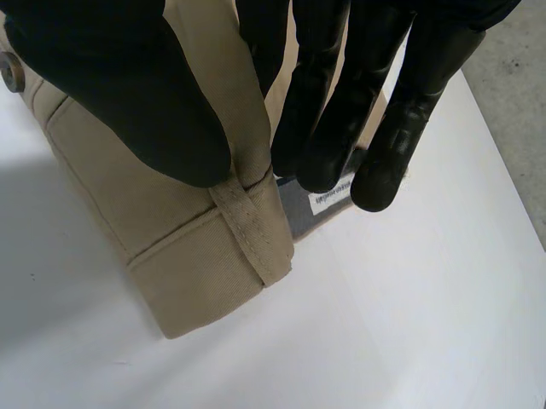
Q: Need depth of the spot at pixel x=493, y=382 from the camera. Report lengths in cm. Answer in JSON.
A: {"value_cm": 36.3}
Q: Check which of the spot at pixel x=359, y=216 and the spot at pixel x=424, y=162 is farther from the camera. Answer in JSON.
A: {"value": "spot at pixel x=424, y=162"}
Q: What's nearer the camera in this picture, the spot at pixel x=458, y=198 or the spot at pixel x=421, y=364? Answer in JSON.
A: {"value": "spot at pixel x=421, y=364"}
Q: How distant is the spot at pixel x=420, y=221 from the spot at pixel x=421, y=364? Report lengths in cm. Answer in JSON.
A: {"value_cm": 14.1}
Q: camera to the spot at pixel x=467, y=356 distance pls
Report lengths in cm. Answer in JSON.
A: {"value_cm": 34.4}
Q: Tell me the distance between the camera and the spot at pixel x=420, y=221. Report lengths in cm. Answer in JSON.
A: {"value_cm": 36.0}
